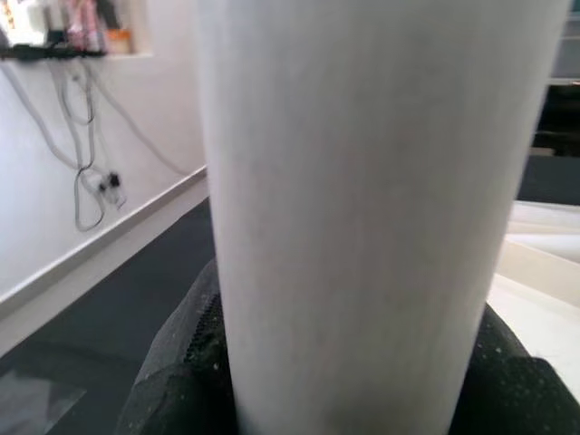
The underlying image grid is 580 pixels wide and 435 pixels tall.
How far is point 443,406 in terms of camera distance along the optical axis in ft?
0.197

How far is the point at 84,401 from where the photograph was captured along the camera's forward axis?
203 mm

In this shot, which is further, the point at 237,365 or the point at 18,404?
the point at 18,404

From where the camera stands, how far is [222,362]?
60 millimetres

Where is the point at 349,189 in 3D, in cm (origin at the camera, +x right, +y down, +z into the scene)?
(0.8, -0.3, 4.8)

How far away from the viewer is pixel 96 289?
0.280 metres

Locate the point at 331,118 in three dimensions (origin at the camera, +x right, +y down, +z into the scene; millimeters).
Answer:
(5, -12, 45)

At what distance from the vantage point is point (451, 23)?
0.041 metres

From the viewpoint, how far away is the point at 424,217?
0.049 m

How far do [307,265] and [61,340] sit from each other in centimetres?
25.5

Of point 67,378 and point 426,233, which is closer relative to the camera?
point 426,233

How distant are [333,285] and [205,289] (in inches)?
1.10

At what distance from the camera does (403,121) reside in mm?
45

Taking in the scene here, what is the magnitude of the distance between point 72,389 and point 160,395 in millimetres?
200

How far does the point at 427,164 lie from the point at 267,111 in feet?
0.070

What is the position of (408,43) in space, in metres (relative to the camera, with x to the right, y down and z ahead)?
(0.013, -0.019, 0.041)

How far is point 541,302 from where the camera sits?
9.67 inches

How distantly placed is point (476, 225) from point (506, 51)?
2.2cm

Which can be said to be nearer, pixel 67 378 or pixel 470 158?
pixel 470 158

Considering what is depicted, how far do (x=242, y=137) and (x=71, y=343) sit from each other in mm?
250

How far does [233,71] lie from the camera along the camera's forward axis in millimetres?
46
